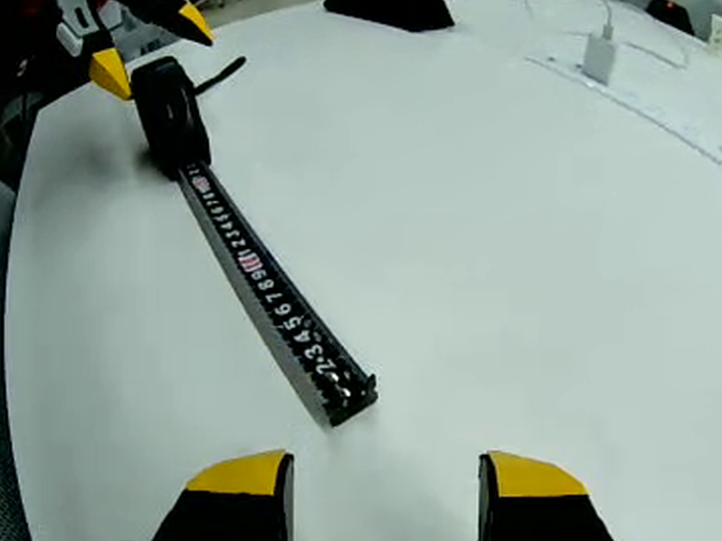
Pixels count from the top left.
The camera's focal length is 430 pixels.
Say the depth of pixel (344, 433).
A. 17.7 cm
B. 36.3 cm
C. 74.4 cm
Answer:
A
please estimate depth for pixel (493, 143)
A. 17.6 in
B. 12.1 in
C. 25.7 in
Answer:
B
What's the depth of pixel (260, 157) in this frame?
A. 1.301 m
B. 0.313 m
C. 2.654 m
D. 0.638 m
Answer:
B
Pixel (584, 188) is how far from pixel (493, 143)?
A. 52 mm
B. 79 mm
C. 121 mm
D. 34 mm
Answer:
B
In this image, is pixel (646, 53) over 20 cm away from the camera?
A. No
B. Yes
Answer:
B
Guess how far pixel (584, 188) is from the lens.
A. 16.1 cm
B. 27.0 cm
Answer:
B
